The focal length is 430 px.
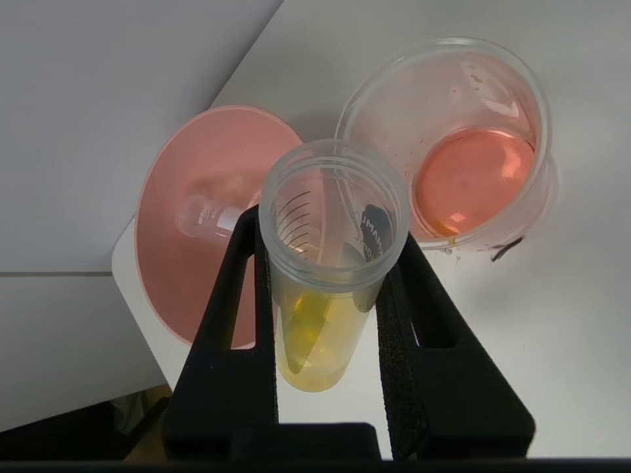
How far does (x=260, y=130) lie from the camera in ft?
0.859

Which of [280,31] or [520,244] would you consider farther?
[280,31]

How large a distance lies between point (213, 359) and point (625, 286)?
0.224 m

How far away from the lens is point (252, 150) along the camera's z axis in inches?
11.56

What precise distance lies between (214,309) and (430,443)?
0.048 meters

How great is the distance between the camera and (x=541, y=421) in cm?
23.4

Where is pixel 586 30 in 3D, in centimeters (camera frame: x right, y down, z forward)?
(14.4, -11.0, 23.4)

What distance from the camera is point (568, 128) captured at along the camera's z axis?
23.6 cm

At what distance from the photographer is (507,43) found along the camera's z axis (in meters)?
0.252

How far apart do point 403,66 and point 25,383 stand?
61.1 centimetres

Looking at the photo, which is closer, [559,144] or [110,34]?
[559,144]

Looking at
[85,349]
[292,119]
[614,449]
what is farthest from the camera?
[85,349]

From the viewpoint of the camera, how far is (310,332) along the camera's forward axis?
0.388ft

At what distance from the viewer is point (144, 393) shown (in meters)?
1.408

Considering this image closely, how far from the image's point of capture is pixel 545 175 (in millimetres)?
240

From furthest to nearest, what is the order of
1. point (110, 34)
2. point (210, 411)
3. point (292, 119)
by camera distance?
point (292, 119), point (110, 34), point (210, 411)

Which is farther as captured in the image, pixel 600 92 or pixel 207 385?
pixel 600 92

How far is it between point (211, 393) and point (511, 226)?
21.5cm

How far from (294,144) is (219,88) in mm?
159

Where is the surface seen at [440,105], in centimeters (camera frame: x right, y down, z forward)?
(5.9, -6.3, 20.7)

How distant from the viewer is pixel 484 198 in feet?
0.826

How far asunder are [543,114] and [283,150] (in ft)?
0.521

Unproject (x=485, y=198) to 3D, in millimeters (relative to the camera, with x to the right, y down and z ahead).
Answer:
(97, -22, 251)
